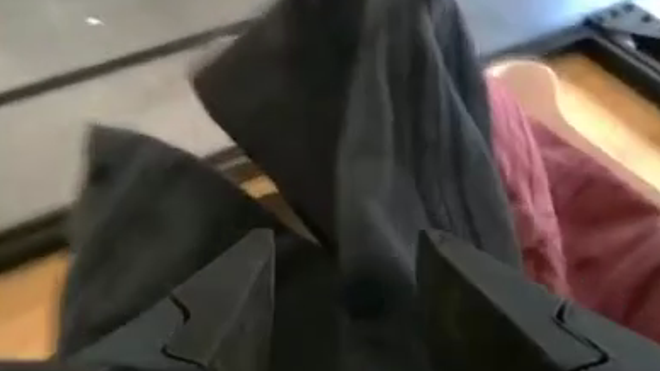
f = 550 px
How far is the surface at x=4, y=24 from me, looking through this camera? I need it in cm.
192.2 centimeters or so.

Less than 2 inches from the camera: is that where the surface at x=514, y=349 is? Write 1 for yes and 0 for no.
0

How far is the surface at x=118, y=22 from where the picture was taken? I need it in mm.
Maybe 1977 millimeters.

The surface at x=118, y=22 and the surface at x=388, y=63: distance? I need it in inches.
80.8 inches or so.

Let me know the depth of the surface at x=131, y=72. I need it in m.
Estimated at 1.797 meters.

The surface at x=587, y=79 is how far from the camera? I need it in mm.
Depth: 497 millimeters.

